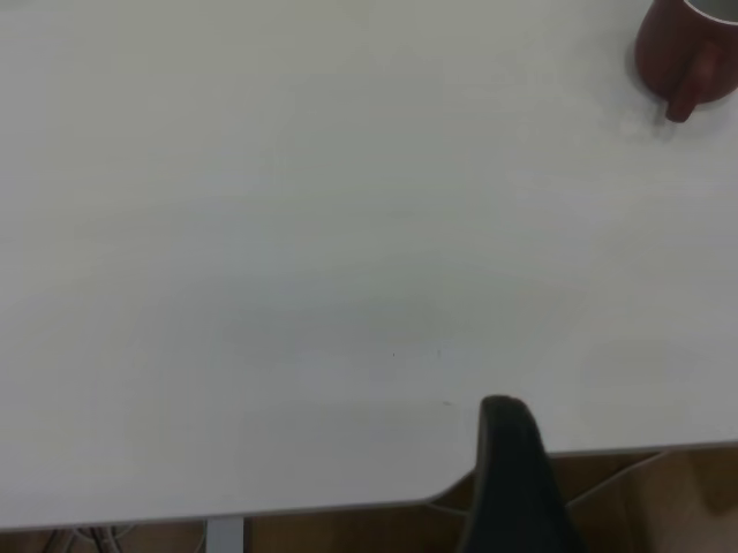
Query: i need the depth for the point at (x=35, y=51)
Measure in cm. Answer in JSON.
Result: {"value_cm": 59.8}
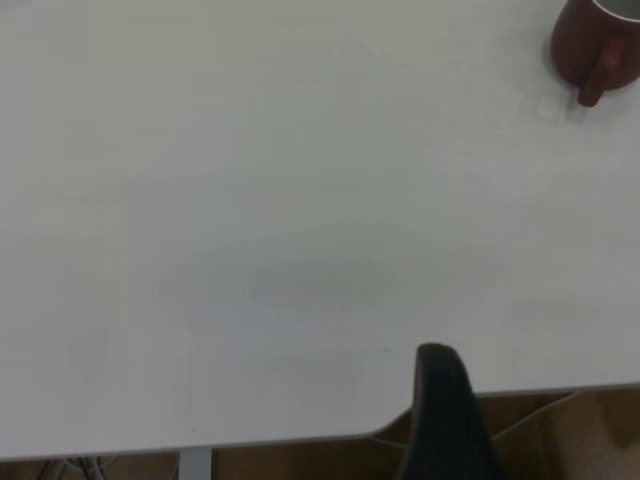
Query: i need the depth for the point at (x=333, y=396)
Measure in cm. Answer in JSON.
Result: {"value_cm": 45.1}
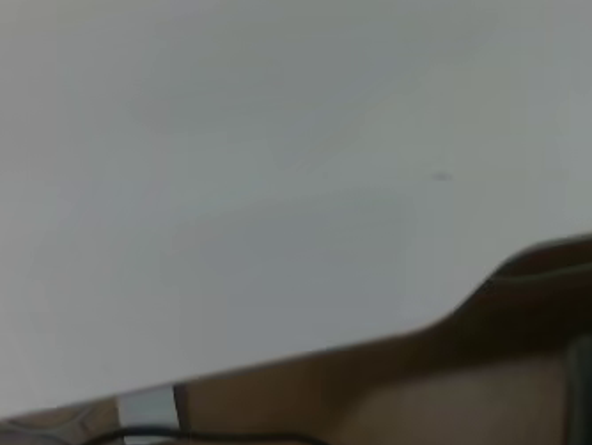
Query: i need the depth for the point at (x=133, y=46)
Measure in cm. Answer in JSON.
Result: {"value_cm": 46.2}
